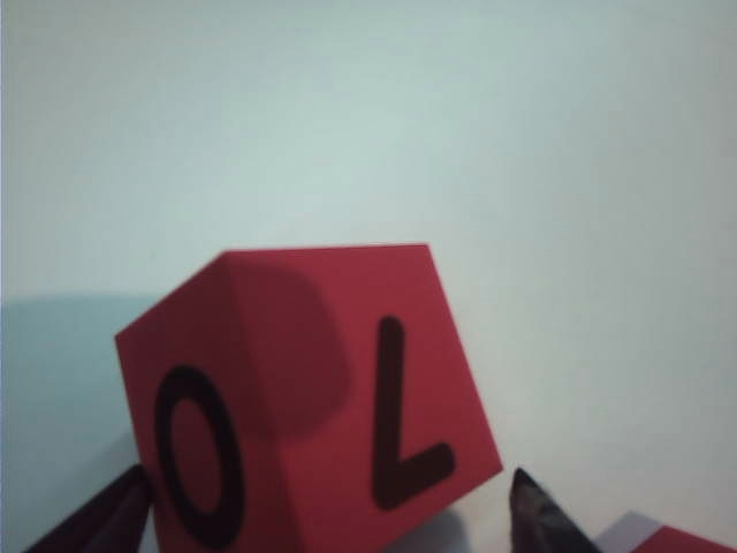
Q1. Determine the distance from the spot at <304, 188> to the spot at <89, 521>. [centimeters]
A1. approximately 10.2cm

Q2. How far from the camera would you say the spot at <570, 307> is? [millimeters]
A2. approximately 157mm

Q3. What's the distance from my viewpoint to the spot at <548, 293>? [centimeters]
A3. approximately 15.7cm

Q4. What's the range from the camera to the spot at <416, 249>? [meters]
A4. approximately 0.099m

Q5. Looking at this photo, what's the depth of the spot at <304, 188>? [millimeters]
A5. approximately 156mm

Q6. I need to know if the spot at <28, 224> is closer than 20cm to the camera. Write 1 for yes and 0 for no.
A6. 1

